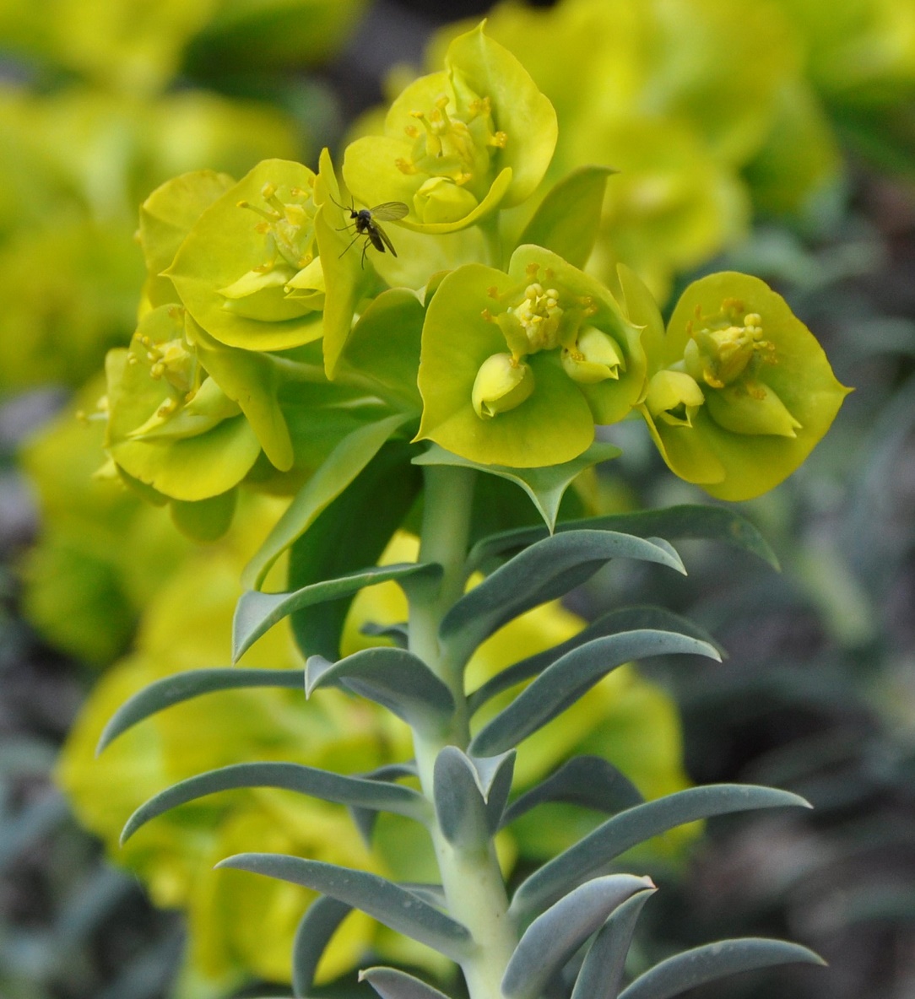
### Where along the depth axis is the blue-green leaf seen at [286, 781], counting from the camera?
about 4.1 inches

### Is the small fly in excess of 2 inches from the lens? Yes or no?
yes

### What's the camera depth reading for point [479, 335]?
about 4.0 inches

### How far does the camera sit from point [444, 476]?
about 4.2 inches

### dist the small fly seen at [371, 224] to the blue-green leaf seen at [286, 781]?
about 1.3 inches

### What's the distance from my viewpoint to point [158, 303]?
about 4.3 inches

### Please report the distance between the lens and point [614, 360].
about 3.9 inches

